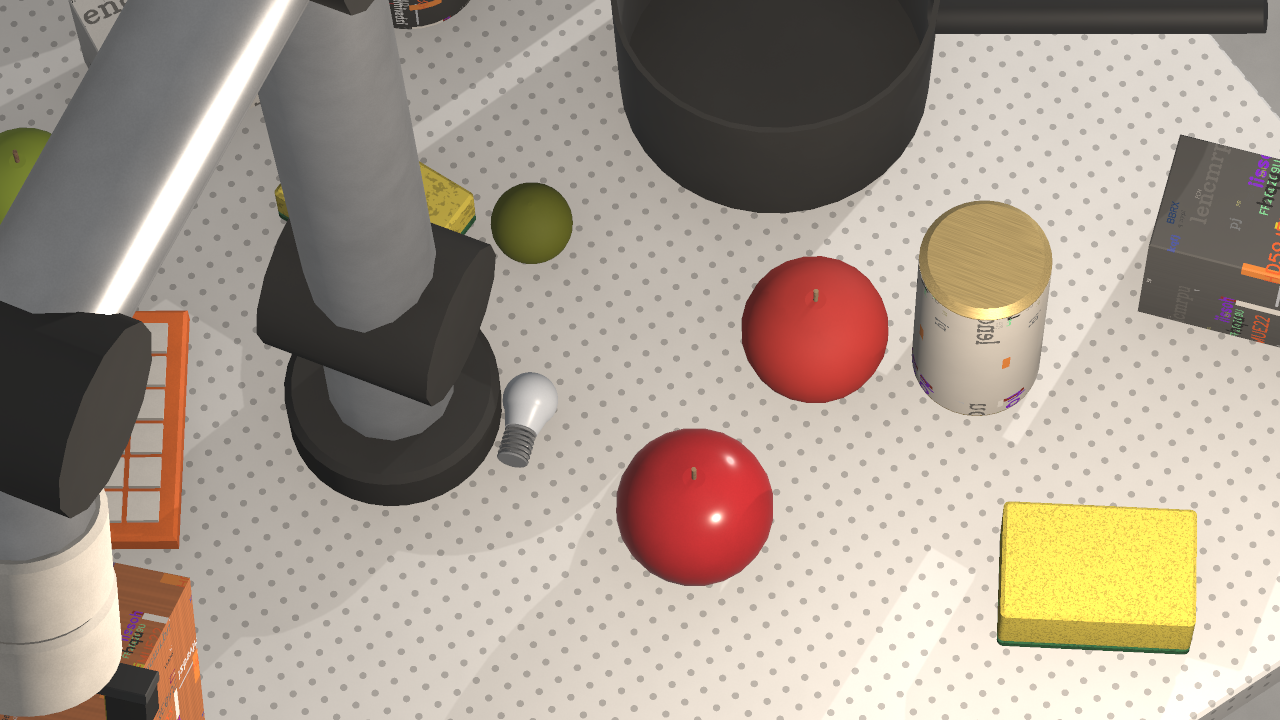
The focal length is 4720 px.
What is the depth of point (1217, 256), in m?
2.379
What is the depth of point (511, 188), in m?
2.453
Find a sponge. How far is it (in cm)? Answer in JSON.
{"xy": [1097, 577], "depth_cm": 234.6}
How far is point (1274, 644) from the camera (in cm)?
237.3
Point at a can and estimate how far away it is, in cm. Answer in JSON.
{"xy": [980, 307], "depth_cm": 232.1}
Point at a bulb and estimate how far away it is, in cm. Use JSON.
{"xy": [525, 416], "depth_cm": 240.9}
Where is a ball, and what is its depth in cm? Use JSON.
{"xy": [531, 223], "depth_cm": 243.7}
